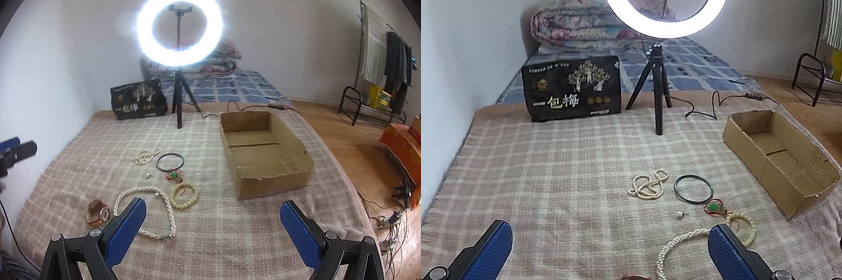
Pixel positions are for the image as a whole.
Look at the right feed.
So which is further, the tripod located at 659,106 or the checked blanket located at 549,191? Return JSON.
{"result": "tripod"}

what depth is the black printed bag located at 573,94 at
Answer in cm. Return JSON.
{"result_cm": 55.9}

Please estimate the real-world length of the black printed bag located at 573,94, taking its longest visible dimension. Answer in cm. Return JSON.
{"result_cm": 23.6}

